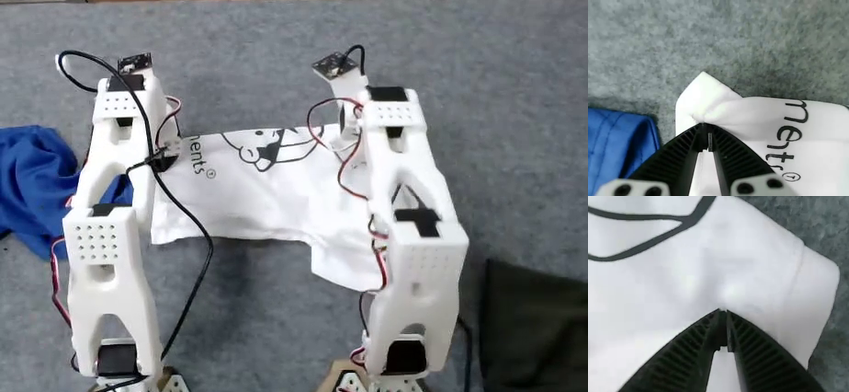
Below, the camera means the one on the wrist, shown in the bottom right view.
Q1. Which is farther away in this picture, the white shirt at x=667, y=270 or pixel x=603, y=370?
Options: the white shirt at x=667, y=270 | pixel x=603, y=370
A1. pixel x=603, y=370

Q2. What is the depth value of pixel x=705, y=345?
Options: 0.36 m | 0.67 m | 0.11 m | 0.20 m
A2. 0.11 m

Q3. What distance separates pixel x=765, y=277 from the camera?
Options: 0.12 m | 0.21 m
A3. 0.12 m

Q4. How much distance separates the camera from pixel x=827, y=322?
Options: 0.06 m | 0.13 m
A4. 0.13 m

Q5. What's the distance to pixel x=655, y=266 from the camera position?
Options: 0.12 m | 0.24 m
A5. 0.12 m

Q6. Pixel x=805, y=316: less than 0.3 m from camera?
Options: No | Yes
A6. Yes

